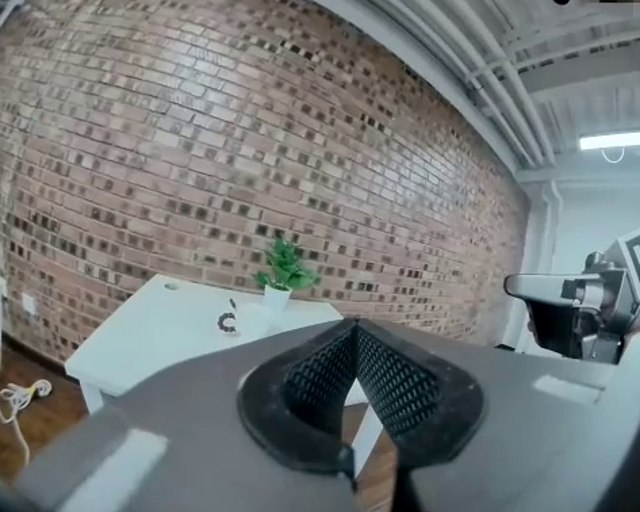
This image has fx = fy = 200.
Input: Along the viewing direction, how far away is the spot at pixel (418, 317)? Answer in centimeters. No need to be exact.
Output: 138 centimeters
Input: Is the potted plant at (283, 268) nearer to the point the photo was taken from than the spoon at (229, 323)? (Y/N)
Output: N
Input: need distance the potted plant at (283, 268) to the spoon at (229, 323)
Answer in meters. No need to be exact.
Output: 0.30 meters
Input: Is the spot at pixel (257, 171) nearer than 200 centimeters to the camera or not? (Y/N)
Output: Y
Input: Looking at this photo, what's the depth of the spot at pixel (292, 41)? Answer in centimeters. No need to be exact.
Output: 70 centimeters
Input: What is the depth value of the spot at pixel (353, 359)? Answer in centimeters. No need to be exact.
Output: 11 centimeters
